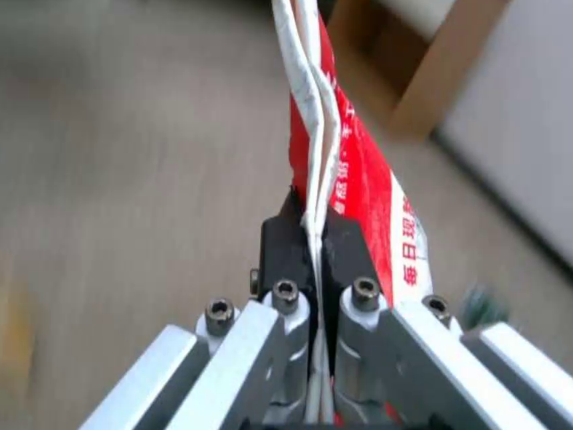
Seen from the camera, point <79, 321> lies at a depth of 33 cm.
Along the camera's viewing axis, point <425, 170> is 110 cm out.
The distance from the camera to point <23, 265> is 34 cm.
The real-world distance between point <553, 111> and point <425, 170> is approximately 43 cm.
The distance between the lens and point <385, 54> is 135 cm.
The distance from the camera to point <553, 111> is 108 cm.
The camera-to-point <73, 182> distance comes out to 43 cm.
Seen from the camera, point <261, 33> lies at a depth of 118 cm.
